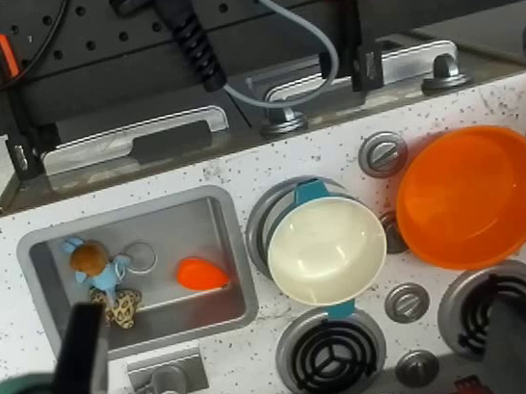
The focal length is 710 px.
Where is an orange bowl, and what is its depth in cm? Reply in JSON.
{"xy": [475, 187], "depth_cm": 76.0}
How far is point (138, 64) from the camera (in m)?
0.542
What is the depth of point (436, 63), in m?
0.774
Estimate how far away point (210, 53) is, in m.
0.508
